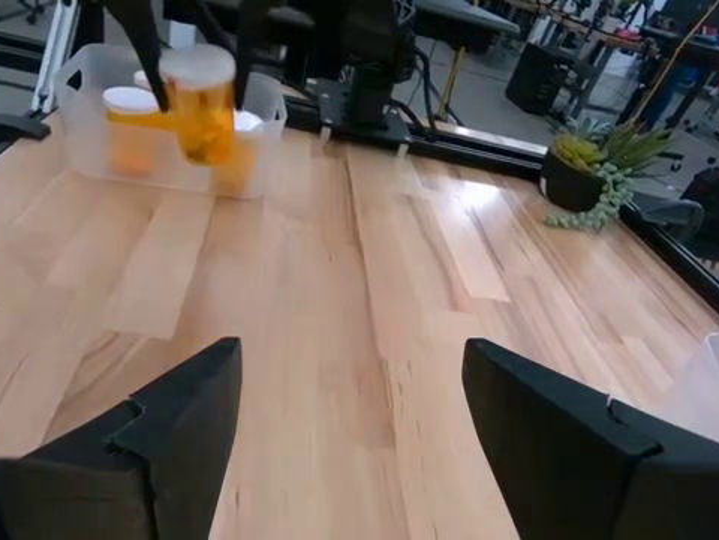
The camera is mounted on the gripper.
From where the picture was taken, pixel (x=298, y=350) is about 32.4cm away.
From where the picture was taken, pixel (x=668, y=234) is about 63.1cm away.
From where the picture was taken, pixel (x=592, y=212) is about 62.5cm away.
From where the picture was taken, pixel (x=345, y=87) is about 73.9cm away.
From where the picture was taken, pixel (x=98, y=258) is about 33.7cm away.
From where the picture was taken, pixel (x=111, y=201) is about 39.7cm away.
